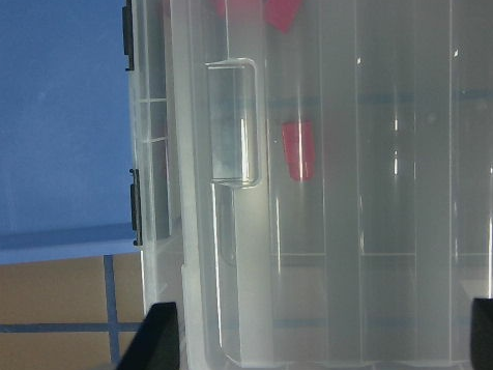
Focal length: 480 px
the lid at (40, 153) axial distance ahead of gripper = 34cm.
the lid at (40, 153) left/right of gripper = Left.
